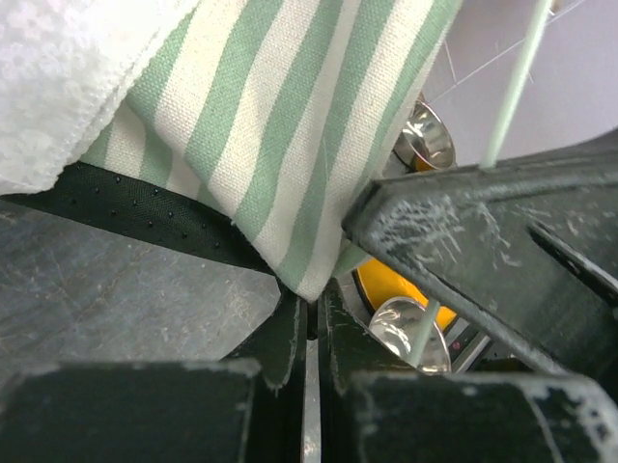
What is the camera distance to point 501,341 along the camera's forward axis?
8.7 centimetres

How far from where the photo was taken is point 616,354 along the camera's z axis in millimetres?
96

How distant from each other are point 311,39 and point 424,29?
0.031 m

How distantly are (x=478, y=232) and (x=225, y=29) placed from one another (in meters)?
0.088

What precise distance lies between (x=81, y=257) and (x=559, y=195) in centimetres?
30.9

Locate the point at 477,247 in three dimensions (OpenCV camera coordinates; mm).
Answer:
(34, 3, 84)

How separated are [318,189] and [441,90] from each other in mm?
759

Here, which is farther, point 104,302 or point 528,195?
point 104,302

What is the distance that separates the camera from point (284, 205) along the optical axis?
0.411 ft

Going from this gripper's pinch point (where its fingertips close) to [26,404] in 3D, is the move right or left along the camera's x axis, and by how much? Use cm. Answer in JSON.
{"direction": "left", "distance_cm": 2.4}

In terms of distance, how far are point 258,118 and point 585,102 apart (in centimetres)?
73.9

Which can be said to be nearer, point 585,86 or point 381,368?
point 381,368

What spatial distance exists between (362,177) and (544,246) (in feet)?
0.168

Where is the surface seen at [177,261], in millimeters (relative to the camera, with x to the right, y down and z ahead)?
(-110, 25, 349)

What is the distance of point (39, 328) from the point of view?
0.892 ft

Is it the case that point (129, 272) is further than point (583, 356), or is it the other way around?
point (129, 272)

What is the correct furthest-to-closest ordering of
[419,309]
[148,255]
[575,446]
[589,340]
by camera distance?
[419,309] → [148,255] → [589,340] → [575,446]

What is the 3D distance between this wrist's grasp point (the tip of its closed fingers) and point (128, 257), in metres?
0.226

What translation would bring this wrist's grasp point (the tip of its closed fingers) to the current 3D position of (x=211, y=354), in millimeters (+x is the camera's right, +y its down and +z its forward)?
(-81, 82, 192)

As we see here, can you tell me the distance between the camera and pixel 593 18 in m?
0.633

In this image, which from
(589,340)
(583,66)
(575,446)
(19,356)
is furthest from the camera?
(583,66)

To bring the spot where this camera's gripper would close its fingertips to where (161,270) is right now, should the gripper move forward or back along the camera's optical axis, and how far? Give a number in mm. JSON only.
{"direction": "forward", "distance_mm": 190}

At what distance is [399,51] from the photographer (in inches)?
4.40

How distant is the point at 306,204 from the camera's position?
0.124 m

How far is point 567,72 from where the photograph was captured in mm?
672

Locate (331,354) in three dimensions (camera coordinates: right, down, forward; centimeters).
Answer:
(0.4, 2.4, 8.0)

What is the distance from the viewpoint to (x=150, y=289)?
0.327m
